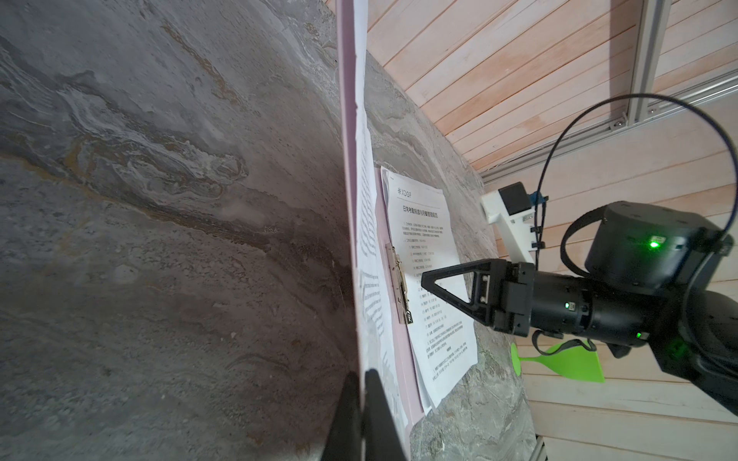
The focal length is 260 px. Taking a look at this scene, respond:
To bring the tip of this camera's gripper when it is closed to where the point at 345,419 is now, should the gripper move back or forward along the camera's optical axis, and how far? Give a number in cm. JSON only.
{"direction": "back", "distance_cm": 2.4}

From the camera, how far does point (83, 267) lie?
0.134 m

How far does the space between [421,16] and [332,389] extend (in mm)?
533

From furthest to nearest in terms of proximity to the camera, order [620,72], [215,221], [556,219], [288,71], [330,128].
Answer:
[556,219] > [620,72] > [330,128] > [288,71] > [215,221]

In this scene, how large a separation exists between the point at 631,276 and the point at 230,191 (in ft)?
1.104

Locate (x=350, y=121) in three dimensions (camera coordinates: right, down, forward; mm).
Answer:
(-4, -39, 94)

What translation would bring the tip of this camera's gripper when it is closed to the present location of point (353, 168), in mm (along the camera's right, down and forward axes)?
(-2, -74, -2)

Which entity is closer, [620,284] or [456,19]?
[620,284]

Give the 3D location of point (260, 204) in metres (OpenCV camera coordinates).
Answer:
(-0.086, -0.026, 0.219)

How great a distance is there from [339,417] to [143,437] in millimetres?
136

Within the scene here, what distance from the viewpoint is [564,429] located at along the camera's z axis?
67.2 centimetres

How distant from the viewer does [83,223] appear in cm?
13.7

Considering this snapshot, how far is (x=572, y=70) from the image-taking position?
1.832ft

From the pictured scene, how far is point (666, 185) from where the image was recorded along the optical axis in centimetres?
62.7

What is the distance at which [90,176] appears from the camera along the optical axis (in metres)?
0.143

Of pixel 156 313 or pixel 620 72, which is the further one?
pixel 620 72

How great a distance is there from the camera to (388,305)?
0.311m

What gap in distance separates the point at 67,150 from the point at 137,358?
0.112 m

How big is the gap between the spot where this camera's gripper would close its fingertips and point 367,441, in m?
0.028

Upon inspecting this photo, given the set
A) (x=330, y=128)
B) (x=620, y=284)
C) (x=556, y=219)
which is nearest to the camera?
(x=620, y=284)

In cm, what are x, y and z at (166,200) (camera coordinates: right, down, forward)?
(-12.7, -2.2, 16.8)

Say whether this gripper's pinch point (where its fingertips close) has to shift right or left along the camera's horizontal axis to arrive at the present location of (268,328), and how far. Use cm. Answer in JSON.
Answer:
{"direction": "left", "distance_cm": 7.1}

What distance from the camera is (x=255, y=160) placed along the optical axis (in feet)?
0.738

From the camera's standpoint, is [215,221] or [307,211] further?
[307,211]

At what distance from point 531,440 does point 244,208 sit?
0.805 m

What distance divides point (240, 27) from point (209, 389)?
0.947 ft

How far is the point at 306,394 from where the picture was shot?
0.210 m
